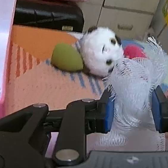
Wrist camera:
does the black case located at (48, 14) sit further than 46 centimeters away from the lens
Yes.

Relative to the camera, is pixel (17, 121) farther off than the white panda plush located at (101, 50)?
No.

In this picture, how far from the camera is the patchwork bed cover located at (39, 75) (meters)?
Approx. 0.334 meters.

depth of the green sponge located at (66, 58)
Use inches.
Approx. 13.6 inches.

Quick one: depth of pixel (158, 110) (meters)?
Approx. 0.114 meters.

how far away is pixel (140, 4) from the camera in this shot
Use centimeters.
Approx. 120.2 centimeters.

